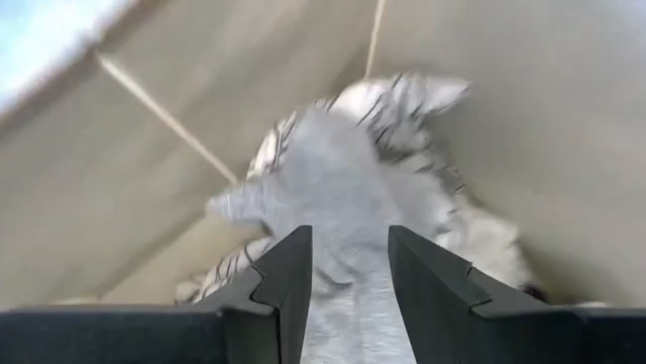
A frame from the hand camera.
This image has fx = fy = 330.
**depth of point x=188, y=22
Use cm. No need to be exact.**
About 14 centimeters.

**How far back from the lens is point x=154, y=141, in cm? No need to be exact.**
About 18 centimeters.

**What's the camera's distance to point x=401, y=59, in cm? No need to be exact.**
About 21 centimeters.

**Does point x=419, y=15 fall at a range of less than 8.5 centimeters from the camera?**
No.

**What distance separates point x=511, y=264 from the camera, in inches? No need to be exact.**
About 9 inches.

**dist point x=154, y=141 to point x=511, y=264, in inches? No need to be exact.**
About 10 inches.

